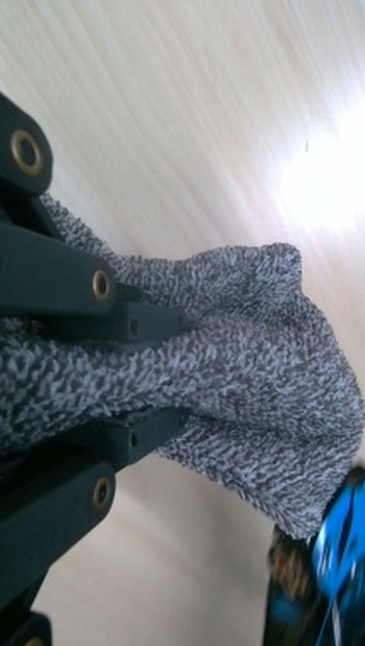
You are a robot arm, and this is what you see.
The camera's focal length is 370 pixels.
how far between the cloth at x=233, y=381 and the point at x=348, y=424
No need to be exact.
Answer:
Around 0.04 m.
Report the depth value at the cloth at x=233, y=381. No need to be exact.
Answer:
I'd say 0.10 m.
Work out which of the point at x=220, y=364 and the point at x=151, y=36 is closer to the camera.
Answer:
Should be the point at x=220, y=364.
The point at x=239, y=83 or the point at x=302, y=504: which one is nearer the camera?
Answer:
The point at x=302, y=504 is nearer.
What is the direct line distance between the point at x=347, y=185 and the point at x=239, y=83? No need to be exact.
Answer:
Just about 0.11 m.
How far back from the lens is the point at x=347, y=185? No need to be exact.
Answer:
I'd estimate 0.28 m.
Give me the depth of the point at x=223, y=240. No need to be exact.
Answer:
The camera is 0.22 m from the point at x=223, y=240.
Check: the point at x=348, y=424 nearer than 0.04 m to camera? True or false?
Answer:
false
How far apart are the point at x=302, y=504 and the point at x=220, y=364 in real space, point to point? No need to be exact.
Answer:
It comes to 0.05 m.
